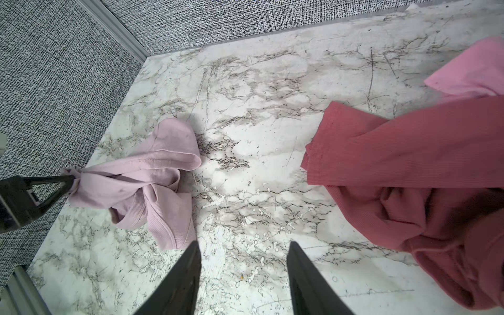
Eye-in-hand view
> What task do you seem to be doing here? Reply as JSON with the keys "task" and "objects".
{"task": "handling or sorting cloths, possibly to fold them", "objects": ["pale pink cloth", "rose-red cloth"]}
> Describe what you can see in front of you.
I see a white marble-patterned surface with grey veins, bordered by speckled grey material. A crumpled pale pink cloth lies on the left, and a larger heap of deeper rose-red fabric with some lighter pink lies on the right. My two dark gripper fingers show at the bottom, and another dark gripper-like tool reaches in from the left edge.
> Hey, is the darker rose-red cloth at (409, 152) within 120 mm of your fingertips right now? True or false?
False
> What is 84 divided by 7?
84 divided by 7 is 12.
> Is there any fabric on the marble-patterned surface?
Yes, there is fabric lying on it.
